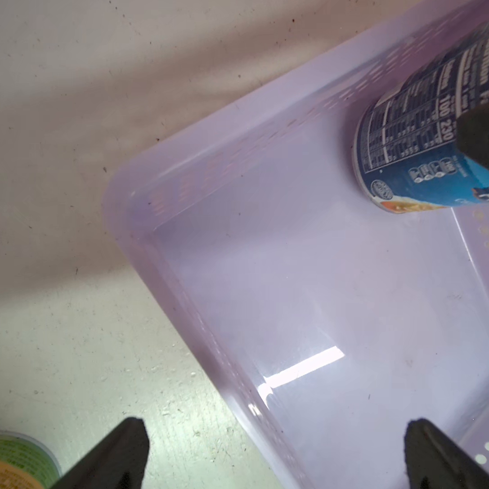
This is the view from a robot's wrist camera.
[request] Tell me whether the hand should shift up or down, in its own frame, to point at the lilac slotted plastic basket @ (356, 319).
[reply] down
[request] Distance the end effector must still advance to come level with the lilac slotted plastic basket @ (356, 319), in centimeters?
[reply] 13.6
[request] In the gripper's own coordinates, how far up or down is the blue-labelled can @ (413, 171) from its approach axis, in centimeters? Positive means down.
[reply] -5.4
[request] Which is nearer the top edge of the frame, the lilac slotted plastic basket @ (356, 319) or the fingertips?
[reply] the lilac slotted plastic basket @ (356, 319)
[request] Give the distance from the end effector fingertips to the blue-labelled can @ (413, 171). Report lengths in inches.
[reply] 6.1
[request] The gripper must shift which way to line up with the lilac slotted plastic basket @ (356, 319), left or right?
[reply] right
